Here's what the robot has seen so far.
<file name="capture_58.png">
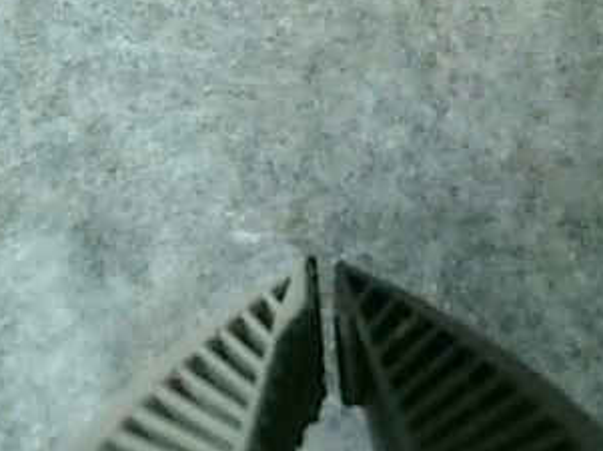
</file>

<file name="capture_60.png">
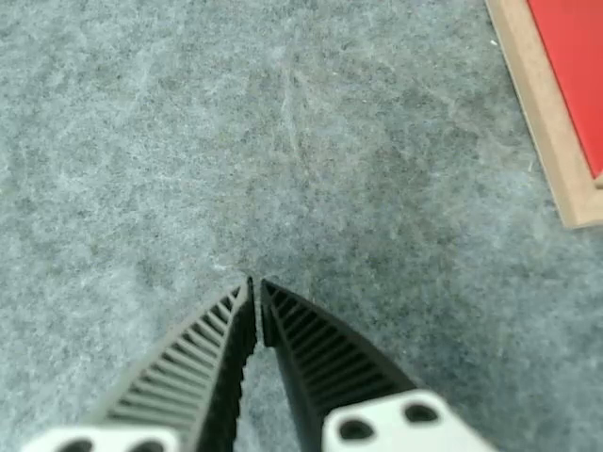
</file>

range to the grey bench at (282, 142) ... 14.9 cm
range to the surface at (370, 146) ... 14.7 cm
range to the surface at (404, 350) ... 13.7 cm
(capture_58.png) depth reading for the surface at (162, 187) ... 16.2 cm
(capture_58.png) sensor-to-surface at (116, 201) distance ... 16.3 cm
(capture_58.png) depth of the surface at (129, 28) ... 16.6 cm
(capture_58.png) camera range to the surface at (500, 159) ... 15.4 cm
